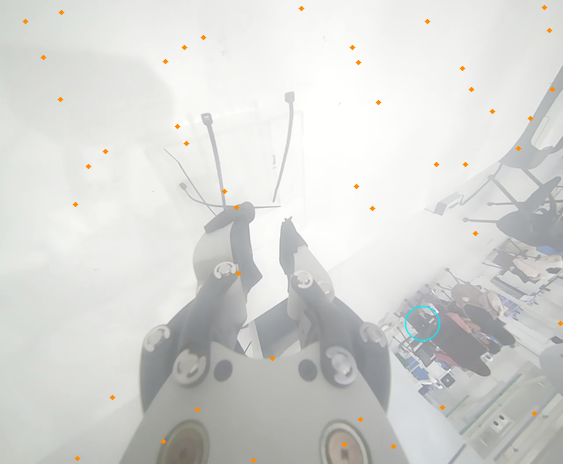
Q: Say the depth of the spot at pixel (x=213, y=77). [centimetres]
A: About 13 cm.
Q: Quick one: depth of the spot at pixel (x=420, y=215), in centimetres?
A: About 184 cm.
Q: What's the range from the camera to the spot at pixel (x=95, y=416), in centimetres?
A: About 24 cm.
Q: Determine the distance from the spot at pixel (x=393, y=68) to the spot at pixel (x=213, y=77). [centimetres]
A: About 17 cm.
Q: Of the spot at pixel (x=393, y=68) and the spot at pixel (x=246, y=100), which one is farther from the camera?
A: The spot at pixel (x=393, y=68).
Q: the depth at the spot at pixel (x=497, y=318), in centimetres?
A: About 263 cm.
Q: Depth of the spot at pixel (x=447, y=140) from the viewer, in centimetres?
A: About 28 cm.
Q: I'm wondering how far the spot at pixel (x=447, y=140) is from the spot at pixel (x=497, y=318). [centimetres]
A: About 389 cm.
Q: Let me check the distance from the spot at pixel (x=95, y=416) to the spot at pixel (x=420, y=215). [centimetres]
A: About 230 cm.
